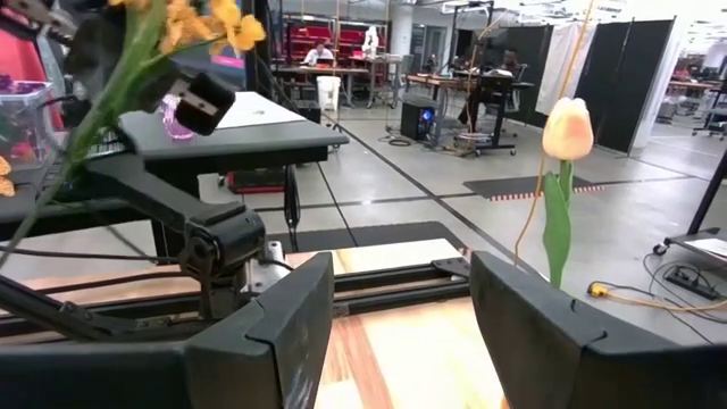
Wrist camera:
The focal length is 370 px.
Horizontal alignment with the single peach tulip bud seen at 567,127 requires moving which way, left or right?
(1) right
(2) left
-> 1
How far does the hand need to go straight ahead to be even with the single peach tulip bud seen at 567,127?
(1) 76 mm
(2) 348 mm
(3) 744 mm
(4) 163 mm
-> 4
